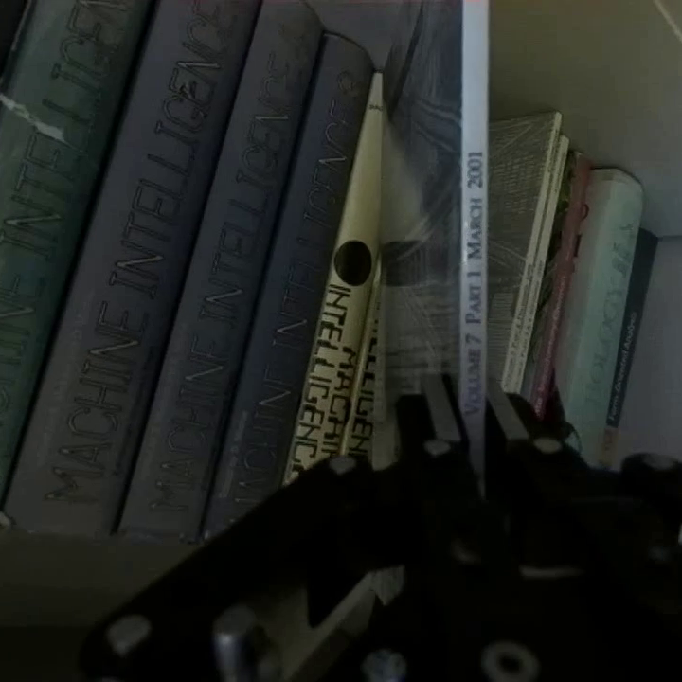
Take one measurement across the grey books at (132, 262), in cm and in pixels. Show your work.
Physical size ≈ 4.1 cm
Edges: (83, 248), (183, 278)
Size in the image = √((183 − 83)² + (278 − 248)²) = 104 px
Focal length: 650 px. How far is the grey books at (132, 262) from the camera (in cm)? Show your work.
Depth = focal length × physical size ÷ size in the image = 650 × 4.1 ÷ 104 = 25.6 cm
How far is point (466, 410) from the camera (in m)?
0.143
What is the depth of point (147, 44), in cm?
25.5
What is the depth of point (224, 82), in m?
0.276
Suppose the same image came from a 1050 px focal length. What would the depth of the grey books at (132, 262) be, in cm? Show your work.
Depth = focal length × physical size ÷ size in the image = 1050 × 4.1 ÷ 104 = 41.4 cm
